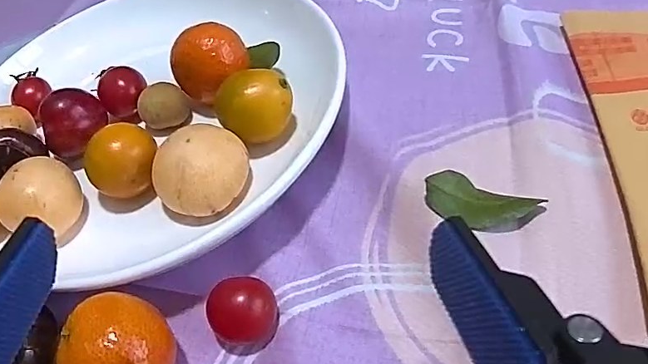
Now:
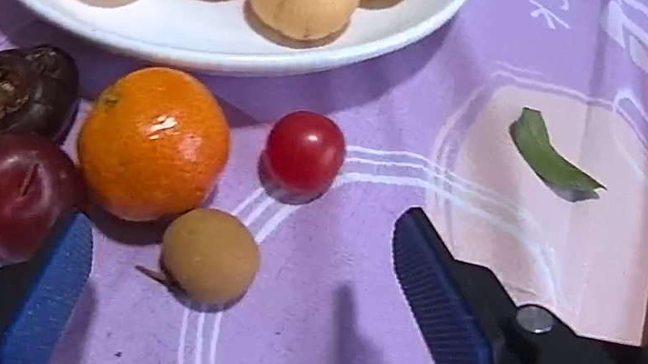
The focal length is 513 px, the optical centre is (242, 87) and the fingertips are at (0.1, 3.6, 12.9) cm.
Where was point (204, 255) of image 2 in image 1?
out of view
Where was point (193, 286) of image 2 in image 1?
out of view
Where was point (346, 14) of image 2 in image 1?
[241, 175]
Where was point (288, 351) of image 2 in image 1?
out of view
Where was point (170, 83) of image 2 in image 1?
[102, 307]
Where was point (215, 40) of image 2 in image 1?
[145, 246]
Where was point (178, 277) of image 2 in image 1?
out of view
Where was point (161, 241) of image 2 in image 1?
out of view
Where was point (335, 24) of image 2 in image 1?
[233, 189]
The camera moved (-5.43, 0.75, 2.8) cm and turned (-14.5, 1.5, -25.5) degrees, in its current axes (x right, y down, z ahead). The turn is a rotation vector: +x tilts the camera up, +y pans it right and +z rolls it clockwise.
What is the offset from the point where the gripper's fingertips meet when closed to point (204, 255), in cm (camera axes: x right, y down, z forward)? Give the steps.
In image 1: out of view, so can't triangulate
Estimated depth ~ 13.9 cm
Right of the camera ~ -1.1 cm
Down from the camera ~ 4.8 cm
From the fingertips = (right, down, depth) - fingertips = (-1.1, 4.8, 13.9) - (0.1, 3.6, 12.9) = (-1.2, 1.2, 1.0) cm
Would closing now pinch that exact spot? maybe
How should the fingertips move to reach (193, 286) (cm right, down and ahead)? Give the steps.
In image 1: out of view, so can't triangulate
Estimated depth ~ 13.9 cm
Right of the camera ~ -1.4 cm
Down from the camera ~ 5.7 cm
From the fingertips = (right, down, depth) - fingertips = (-1.4, 5.7, 13.9) - (0.1, 3.6, 12.9) = (-1.5, 2.1, 1.0) cm
Would closing now pinch that exact spot? no
